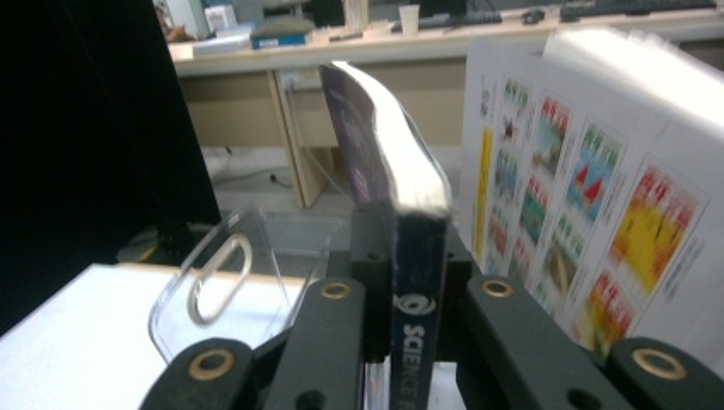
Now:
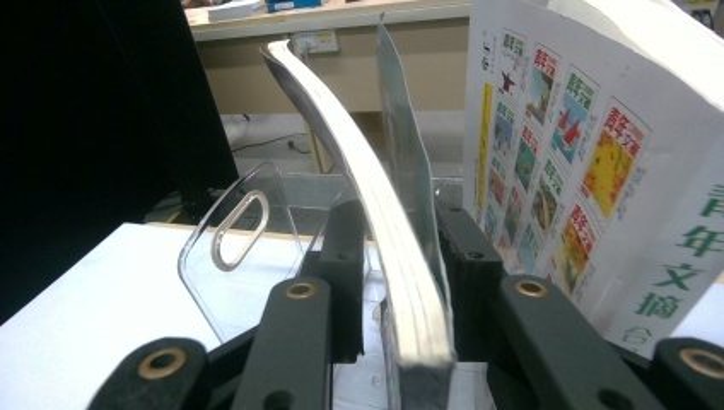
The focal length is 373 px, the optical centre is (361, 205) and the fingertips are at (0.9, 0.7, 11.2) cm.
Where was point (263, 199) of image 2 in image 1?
[246, 243]
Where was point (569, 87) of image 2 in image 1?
[588, 139]
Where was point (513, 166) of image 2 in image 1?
[517, 216]
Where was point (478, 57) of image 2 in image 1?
[477, 100]
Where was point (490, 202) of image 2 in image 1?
[491, 250]
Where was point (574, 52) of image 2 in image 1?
[593, 102]
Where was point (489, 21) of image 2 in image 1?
[488, 65]
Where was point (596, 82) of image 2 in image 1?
[625, 136]
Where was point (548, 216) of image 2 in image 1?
[567, 275]
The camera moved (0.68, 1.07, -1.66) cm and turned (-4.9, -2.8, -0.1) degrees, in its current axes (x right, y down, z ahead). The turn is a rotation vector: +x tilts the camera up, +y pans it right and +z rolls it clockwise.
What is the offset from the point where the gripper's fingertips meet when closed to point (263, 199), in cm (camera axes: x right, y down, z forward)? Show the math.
In image 1: (246, 243)
Lens distortion: small, but the shift is too small to rely on once the turn is undone
Depth ~ 33.8 cm
Right of the camera = (x - centre x) * depth / focal length = (263 - 361) * 33.8 / 373 = -8.9 cm
Down from the camera = (y - centre y) * depth / focal length = (199 - 205) * 33.8 / 373 = -0.5 cm
Offset = (right, down, depth) - fingertips = (-8.9, -0.5, 33.8) - (0.9, 0.7, 11.2) = (-9.8, -1.2, 22.6) cm
Is that point where the fingertips would close? no
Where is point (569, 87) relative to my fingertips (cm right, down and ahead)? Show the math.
In image 1: (588, 139)
Lens distortion: small
Corrected for the turn = (588, 139) rotated by (4.9, 2.8, 0.1) degrees = (619, 103)
Disparity in x = 619 - 569 = 50 px
Pixels from centre = 619 - 361 = 258 px
Depth = (focal length * move right - pixels from centre * move ahead) / disparity = (373 * 0.68 - 258 * (-1.66)) / 50 = (253.64 - (-428.28)) / 50 = 681.92 / 50 = 13.6 cm
Right of the camera = (x - centre x) * depth / focal length = (569 - 361) * 13.6 / 373 = 7.6 cm
Down from the camera = (y - centre y) * depth / focal length = (87 - 205) * 13.6 / 373 = -4.3 cm
Offset = (right, down, depth) - fingertips = (7.6, -4.3, 13.6) - (0.9, 0.7, 11.2) = (6.7, -5.0, 2.4) cm
Is that point where the fingertips would close? no
